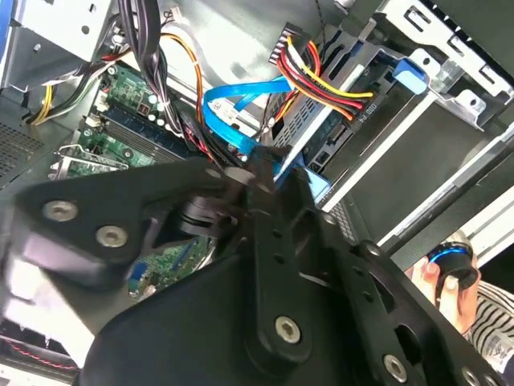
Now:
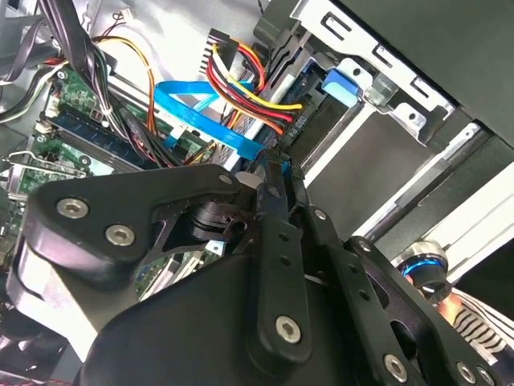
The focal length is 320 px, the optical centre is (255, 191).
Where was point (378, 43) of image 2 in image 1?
[453, 34]
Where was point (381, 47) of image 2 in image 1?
[455, 37]
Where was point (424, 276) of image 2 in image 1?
[450, 264]
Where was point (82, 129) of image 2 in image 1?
[131, 123]
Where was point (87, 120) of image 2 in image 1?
[134, 114]
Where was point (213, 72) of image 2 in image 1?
[286, 62]
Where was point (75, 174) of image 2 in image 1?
[117, 167]
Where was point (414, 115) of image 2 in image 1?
[475, 101]
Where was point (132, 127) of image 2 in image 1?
[185, 119]
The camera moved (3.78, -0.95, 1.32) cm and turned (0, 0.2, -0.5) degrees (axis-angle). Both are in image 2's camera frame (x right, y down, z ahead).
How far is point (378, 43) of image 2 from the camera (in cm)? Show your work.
Same point in image 1: (453, 34)
Lens distortion: small
Without the rotation = (453, 34) rotated by (0, -0.2, 0.5) degrees = (453, 36)
Parallax in x = 453 - 378 = 75 px
Pixels from centre = 453 - 255 = 198 px
Depth = (focal length * move right - pixels from centre * move ahead) / parallax = (320 * 3.78 - 198 * 1.32) / 75 = (1209.6 - 261.36) / 75 = 948.24 / 75 = 12.6 cm
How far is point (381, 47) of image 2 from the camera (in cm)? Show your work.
Same point in image 1: (455, 37)
Lens distortion: small
Without the rotation = (455, 37) rotated by (0, -0.2, 0.5) degrees = (455, 39)
Parallax in x = 455 - 381 = 74 px
Pixels from centre = 455 - 255 = 200 px
Depth = (focal length * move right - pixels from centre * move ahead) / parallax = (320 * 3.78 - 200 * 1.32) / 74 = (1209.6 - 264) / 74 = 945.6 / 74 = 12.8 cm
